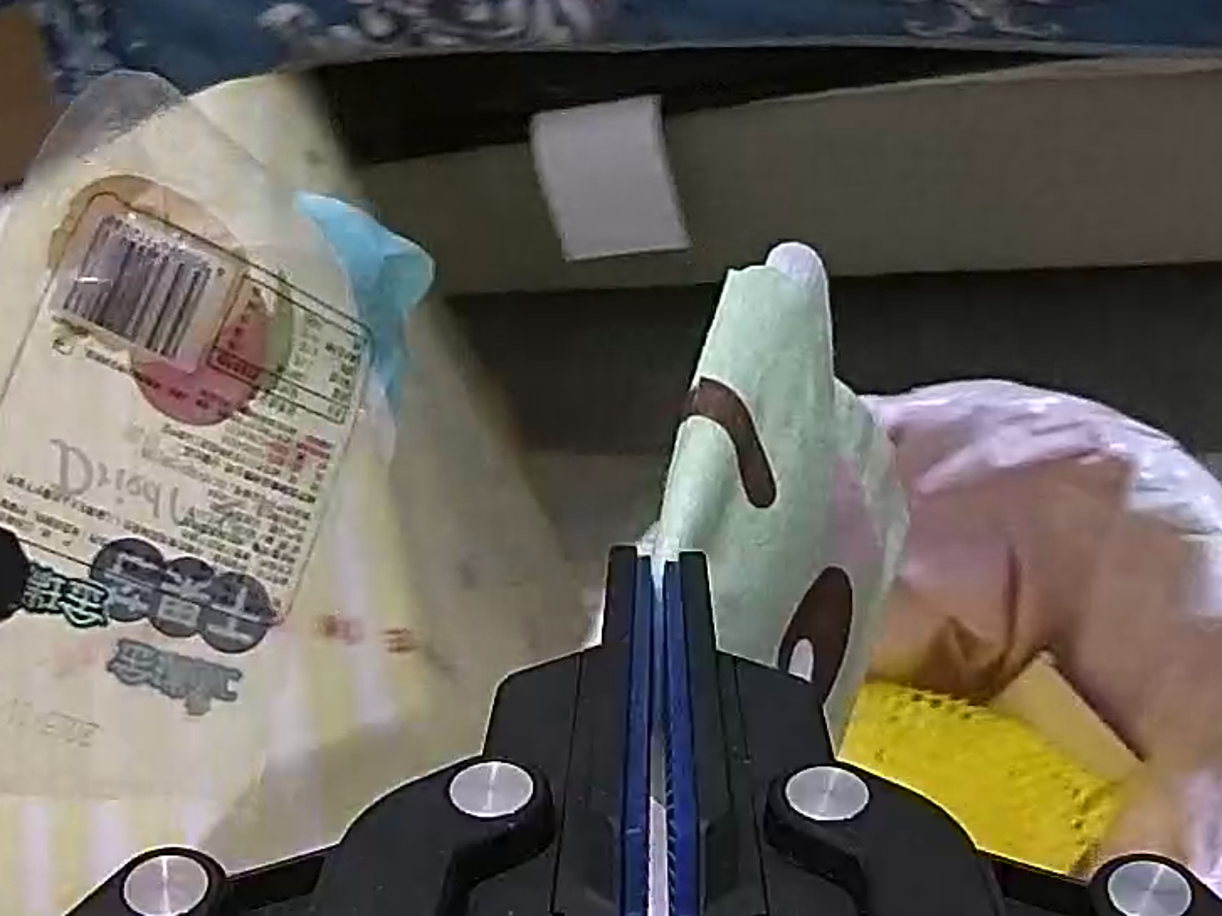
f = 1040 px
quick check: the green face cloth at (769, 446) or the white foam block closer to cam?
Between the green face cloth at (769, 446) and the white foam block, the one closer to the camera is the green face cloth.
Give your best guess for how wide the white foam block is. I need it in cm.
A gripper closing on the white foam block needs an opening of about 8.2cm.
